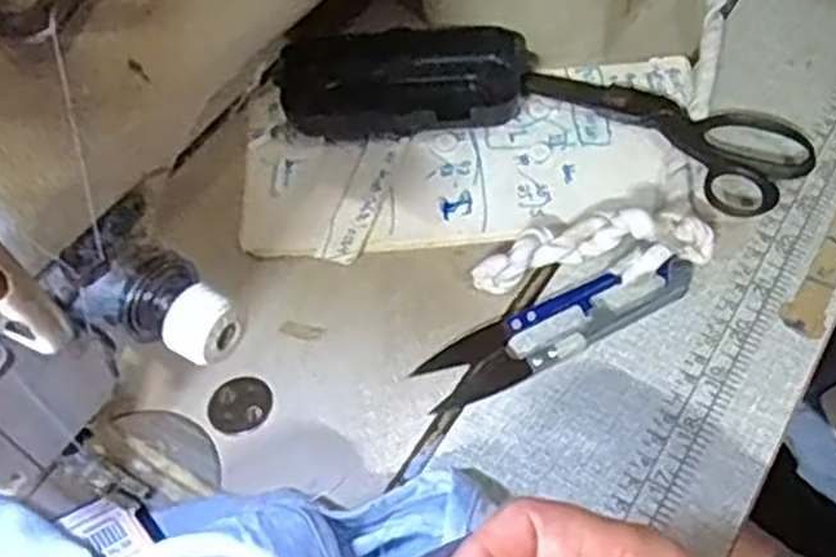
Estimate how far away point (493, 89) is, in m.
0.408
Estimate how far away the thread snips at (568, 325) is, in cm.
36.0
